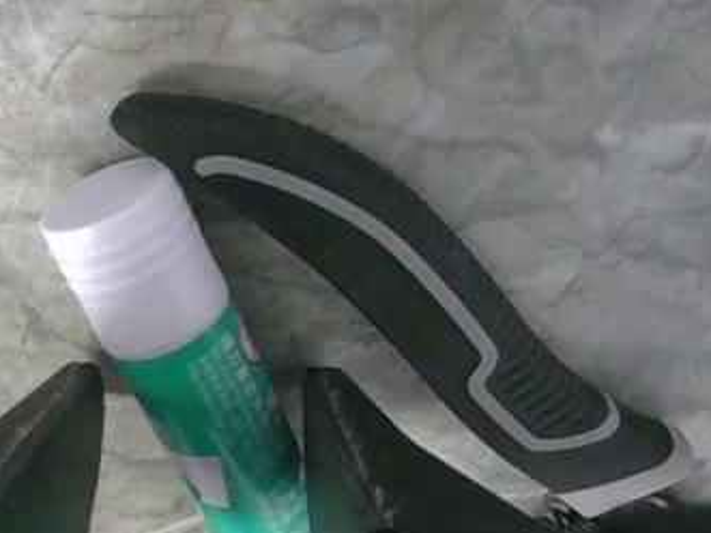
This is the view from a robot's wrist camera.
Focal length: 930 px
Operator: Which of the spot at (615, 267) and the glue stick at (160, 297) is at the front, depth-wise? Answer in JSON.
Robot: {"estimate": "glue stick at (160, 297)"}
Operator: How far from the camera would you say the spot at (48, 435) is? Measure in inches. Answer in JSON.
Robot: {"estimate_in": 4.2}
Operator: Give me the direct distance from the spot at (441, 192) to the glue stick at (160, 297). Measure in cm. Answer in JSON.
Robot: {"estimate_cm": 4.4}
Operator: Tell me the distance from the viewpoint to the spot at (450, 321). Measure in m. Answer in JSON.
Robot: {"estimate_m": 0.139}
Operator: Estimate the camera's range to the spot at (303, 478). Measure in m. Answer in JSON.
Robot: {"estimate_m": 0.145}
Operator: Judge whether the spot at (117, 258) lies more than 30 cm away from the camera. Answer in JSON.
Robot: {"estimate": false}
